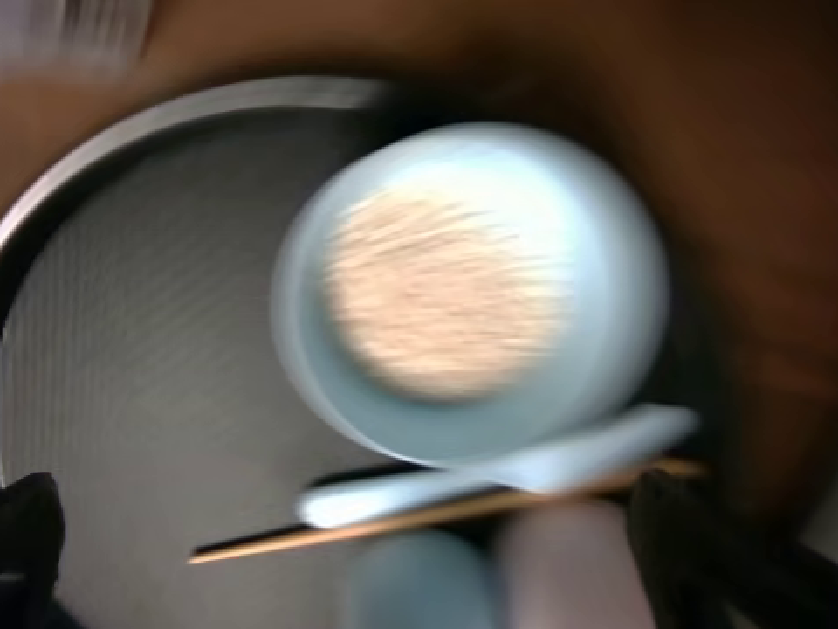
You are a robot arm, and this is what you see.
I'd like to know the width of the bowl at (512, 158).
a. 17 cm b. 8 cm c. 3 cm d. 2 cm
a
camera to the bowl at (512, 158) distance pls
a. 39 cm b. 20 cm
b
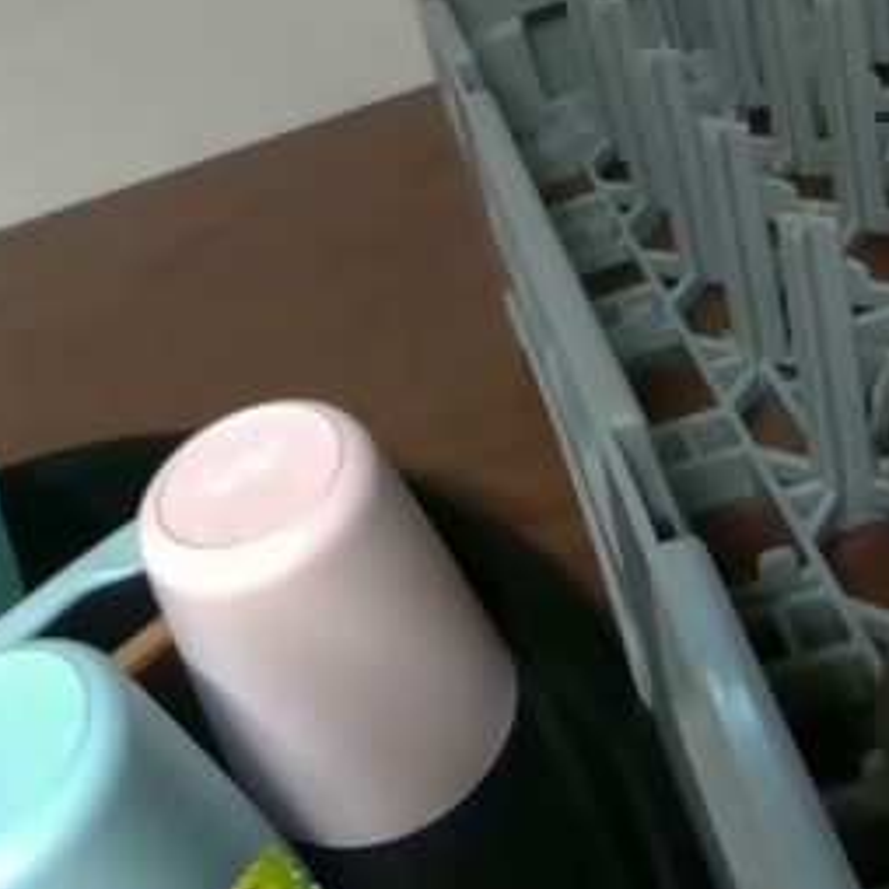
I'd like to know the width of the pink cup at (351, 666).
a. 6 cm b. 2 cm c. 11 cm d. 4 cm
a
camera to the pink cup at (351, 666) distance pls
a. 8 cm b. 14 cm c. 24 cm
c
